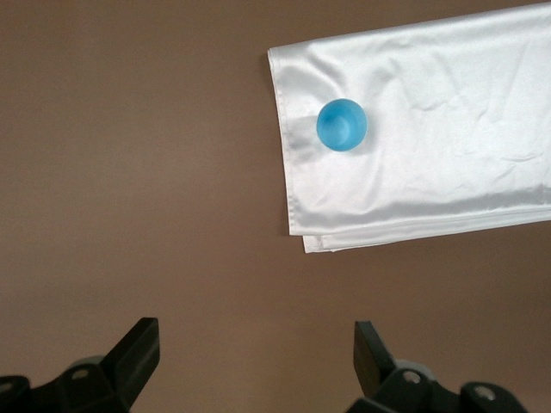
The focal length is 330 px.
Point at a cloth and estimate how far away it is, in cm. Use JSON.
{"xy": [452, 159], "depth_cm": 56.4}
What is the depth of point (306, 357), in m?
0.61
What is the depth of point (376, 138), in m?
0.56
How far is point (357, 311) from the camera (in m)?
0.60
